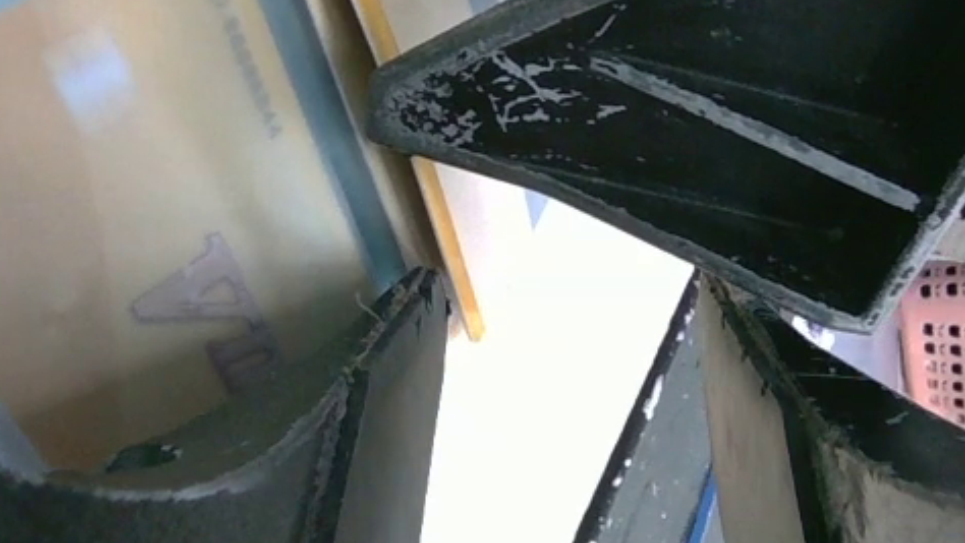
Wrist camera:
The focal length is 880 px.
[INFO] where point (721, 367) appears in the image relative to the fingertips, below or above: below
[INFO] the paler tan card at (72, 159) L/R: left
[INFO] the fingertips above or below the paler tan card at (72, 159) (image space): below
